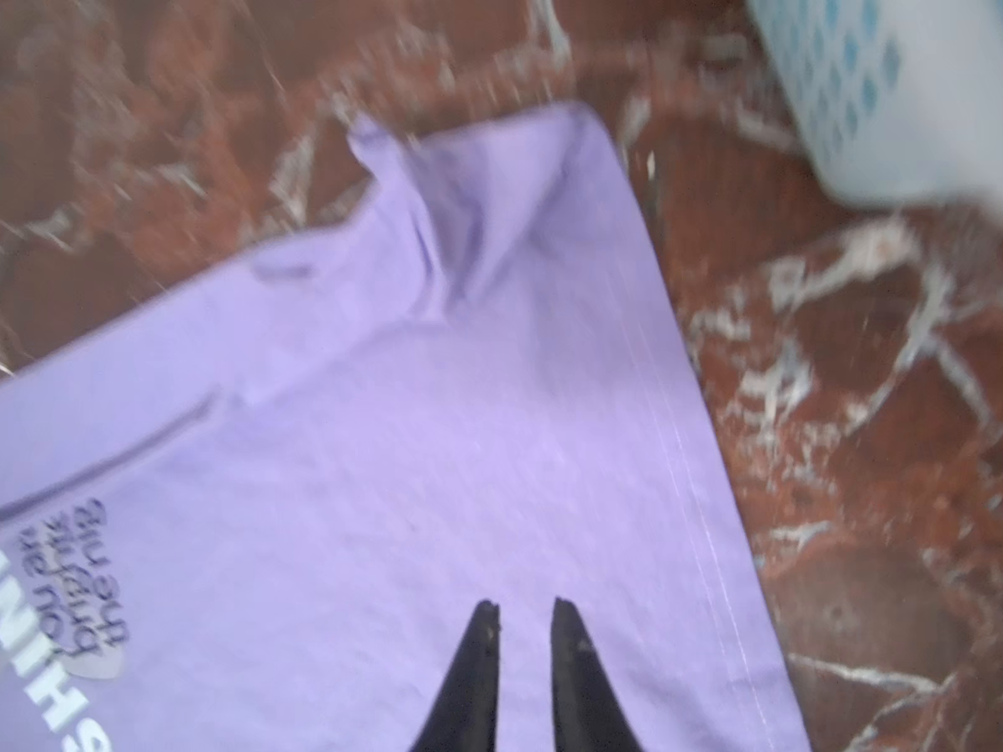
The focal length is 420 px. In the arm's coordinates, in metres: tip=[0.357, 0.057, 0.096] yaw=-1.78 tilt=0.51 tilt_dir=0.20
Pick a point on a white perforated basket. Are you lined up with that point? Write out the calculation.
White perforated basket: pixel (910, 118)
Going straight down, the gripper lands at: (560, 505)
Error right in the picture: about 0.081 m
Error up in the picture: about 0.100 m
Picture right, in the arm's axes = (cos(yaw), sin(yaw)) = (cos(-1.78), sin(-1.78)) = (-0.208, -0.978)
Picture up, in the arm's axes = (-sin(yaw), cos(yaw)) = (0.978, -0.208)
Move = error right * picture right + error up * picture up = 0.081 * (-0.208, -0.978) + 0.100 * (0.978, -0.208) = (0.081, -0.100) m
New position = tip + move = (0.357, 0.057) + (0.081, -0.100) = (0.438, -0.043) m
Distance to move = sqrt(0.081^2 + (-0.100)^2) = 0.129 m
Lined up (within 0.02 m)? 0.129 >= 0.02, so no
